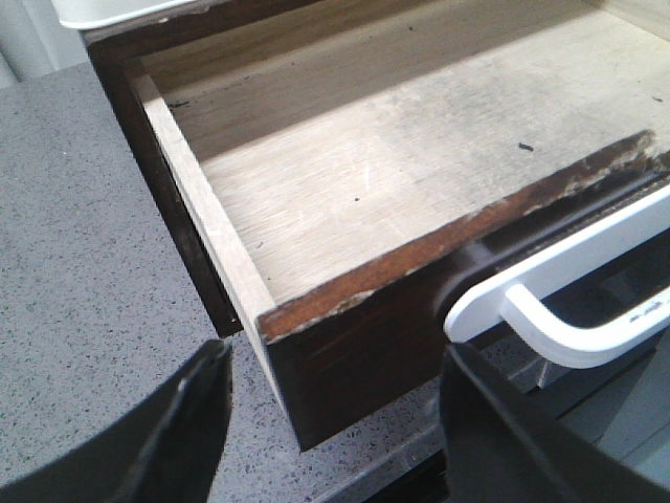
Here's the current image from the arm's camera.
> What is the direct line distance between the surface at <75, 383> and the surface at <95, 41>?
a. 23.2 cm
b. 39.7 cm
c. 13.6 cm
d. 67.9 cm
a.
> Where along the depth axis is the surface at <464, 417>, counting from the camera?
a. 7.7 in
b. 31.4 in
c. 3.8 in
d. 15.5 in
c.
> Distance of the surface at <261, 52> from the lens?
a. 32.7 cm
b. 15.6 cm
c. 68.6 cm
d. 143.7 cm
a.
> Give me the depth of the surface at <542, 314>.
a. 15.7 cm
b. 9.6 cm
a.
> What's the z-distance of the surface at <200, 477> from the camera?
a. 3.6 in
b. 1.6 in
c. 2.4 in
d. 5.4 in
a.
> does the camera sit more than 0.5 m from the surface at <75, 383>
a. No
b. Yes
a.
